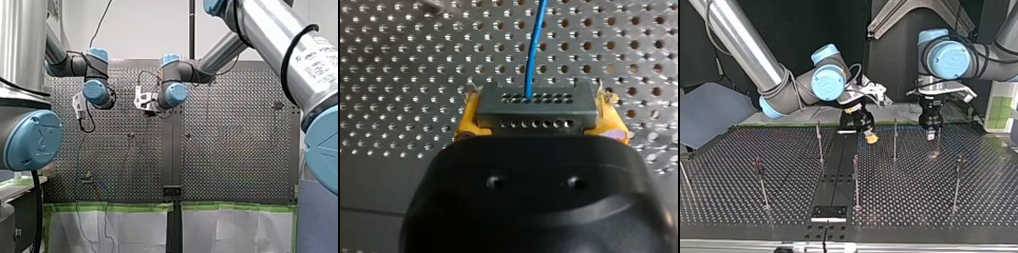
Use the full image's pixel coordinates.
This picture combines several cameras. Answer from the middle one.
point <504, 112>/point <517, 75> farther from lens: point <517, 75>
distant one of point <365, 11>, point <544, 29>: point <365, 11>
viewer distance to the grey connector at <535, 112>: 5 inches
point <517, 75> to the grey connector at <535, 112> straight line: 7 inches
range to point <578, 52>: 11 inches
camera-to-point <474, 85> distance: 12 inches
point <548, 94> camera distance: 5 inches
